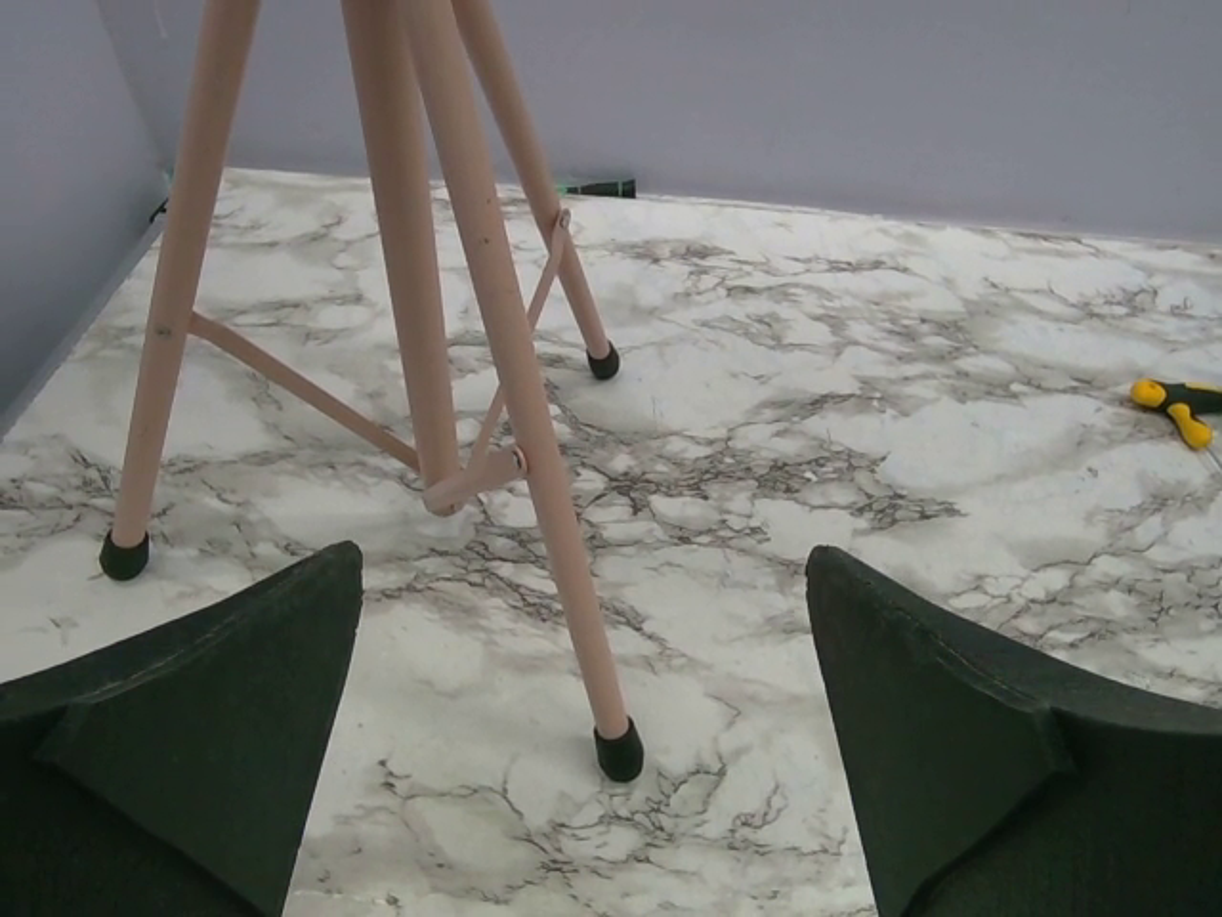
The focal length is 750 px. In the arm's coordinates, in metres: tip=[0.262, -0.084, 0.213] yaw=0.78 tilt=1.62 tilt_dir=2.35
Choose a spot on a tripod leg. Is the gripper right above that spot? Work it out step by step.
Tripod leg: at (226, 29)
Where the gripper would land: (560, 860)
Gap right in the image ≈ -0.105 m
Gap up in the image ≈ 0.142 m
Image right, in the arm's axes = (cos(yaw), sin(yaw)) = (cos(0.78), sin(0.78)) = (0.711, 0.703)
Image up, in the arm's axes = (-sin(yaw), cos(yaw)) = (-0.703, 0.711)
Move = gap right × image right + gap up × image up = -0.105 × (0.711, 0.703) + 0.142 × (-0.703, 0.711) = (-0.174, 0.027) m
New position = tip + move = (0.262, -0.084) + (-0.174, 0.027) = (0.088, -0.057) m
Distance to move = √((-0.174)² + 0.027²) = 0.176 m
Lined up (within 0.02 m)? 0.176 ≥ 0.02, so no
